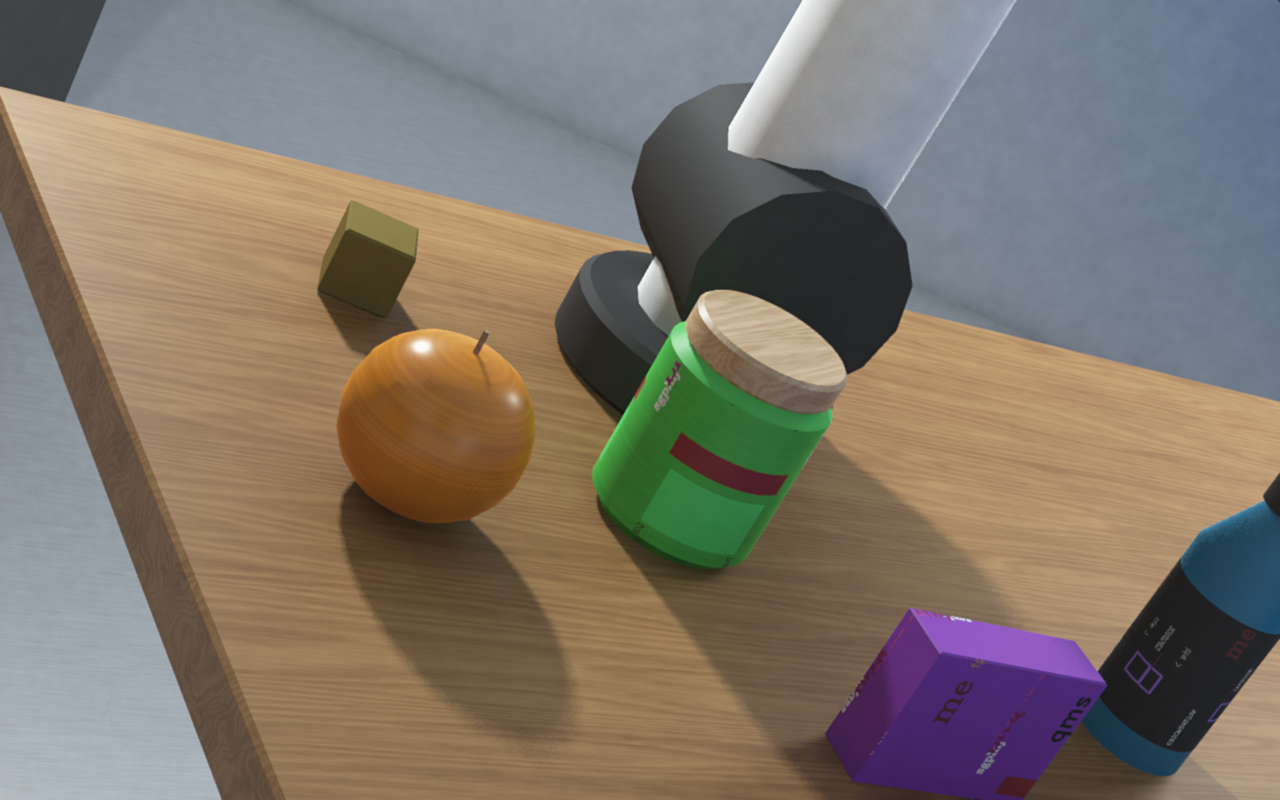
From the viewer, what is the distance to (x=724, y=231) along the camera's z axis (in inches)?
36.95

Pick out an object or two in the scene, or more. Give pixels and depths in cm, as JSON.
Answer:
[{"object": "box", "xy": [963, 708], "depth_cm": 81.4}]

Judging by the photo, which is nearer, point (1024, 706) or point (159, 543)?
point (159, 543)

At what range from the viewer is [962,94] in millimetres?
4044

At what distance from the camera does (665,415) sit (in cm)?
87.2

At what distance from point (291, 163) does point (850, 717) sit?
0.416 m

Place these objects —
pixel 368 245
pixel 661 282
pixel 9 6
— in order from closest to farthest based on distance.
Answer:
pixel 368 245, pixel 661 282, pixel 9 6

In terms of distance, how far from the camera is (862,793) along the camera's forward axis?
32.06 inches

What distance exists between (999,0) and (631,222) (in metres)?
2.849

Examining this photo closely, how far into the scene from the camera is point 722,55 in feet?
13.038

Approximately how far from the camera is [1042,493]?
116.2 centimetres

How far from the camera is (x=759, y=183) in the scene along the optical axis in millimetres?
948

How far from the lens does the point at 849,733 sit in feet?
2.703

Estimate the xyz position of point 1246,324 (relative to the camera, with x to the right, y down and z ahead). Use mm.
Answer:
(1242, -155, 4329)

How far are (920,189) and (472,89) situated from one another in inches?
35.31

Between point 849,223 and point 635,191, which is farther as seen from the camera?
point 635,191

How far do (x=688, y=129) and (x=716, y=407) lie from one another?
0.659 feet

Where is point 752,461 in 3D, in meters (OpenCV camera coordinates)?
(0.046, 0.025, 0.867)
